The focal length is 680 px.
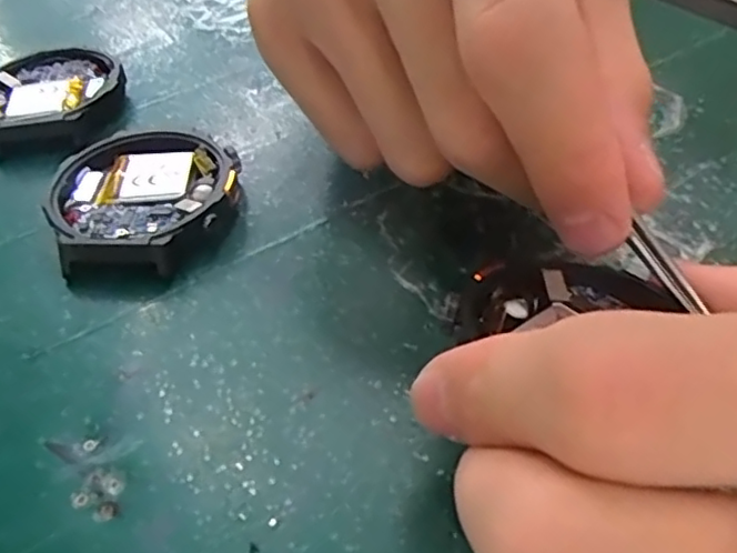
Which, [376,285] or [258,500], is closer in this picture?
[258,500]

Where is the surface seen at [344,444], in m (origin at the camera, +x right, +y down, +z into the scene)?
(-0.005, 0.032, 0.129)

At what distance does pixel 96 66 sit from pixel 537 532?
0.702 ft

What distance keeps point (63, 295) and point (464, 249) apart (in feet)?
0.319

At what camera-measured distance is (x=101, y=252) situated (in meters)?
0.158

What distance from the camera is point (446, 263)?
16.2cm

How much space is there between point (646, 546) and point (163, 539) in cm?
8.3

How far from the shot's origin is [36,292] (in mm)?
160

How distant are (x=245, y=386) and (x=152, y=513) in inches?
1.21

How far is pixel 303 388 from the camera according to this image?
0.138 meters

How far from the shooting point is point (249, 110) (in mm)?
214

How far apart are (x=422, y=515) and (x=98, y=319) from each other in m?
0.086

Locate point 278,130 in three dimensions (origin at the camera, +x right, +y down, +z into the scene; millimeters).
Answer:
(-28, -45, 206)

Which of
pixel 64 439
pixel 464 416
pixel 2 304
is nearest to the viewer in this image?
pixel 464 416

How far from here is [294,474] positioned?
0.125 m

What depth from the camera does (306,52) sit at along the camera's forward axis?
156mm

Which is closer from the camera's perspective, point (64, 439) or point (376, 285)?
point (64, 439)

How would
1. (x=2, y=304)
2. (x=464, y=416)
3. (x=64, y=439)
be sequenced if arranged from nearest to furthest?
(x=464, y=416), (x=64, y=439), (x=2, y=304)

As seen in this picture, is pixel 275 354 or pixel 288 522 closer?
pixel 288 522

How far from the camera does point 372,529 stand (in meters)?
0.118

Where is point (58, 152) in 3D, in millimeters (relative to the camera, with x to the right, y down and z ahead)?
(-94, -38, 200)

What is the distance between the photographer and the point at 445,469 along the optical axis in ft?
0.412
